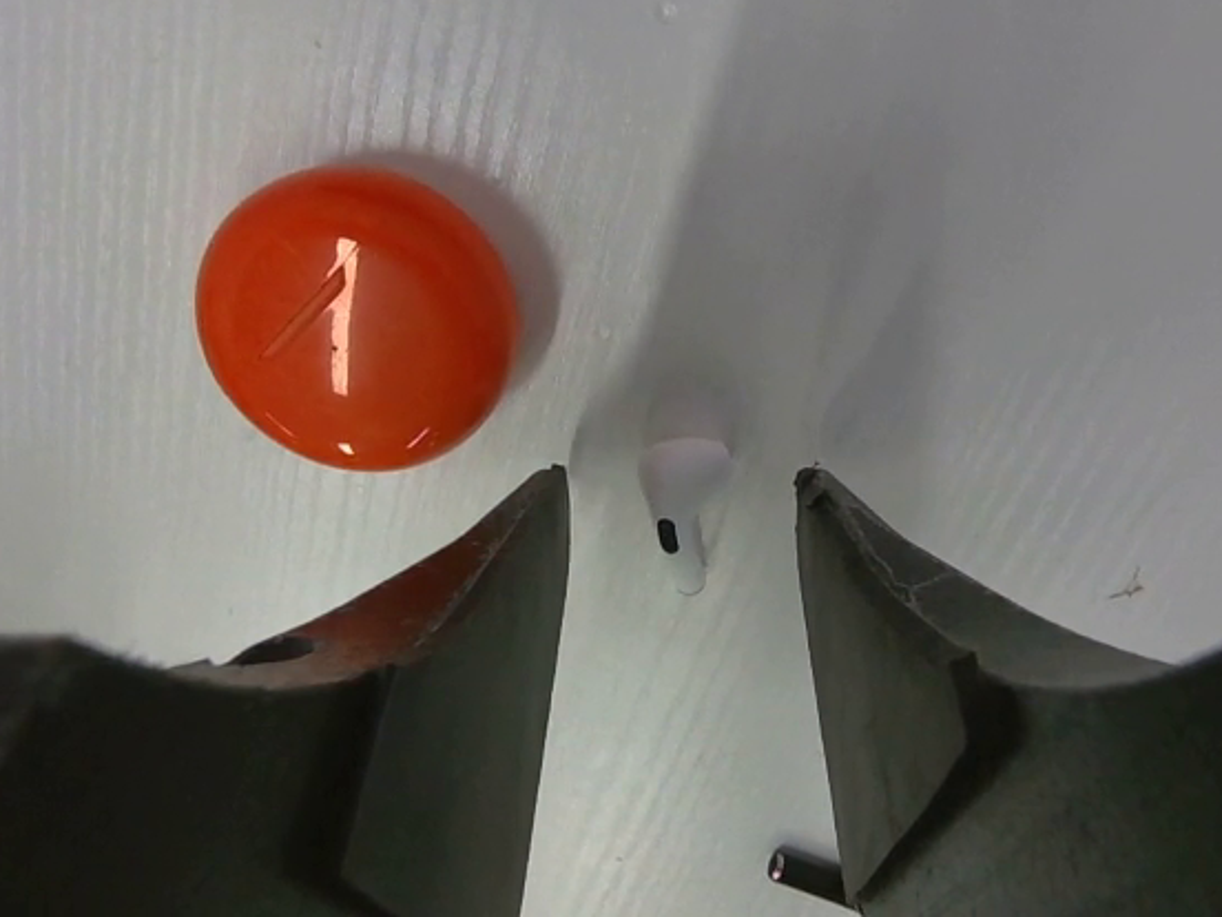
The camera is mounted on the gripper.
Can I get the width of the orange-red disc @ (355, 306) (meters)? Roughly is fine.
0.05
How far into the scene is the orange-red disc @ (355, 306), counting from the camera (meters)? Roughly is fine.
0.13
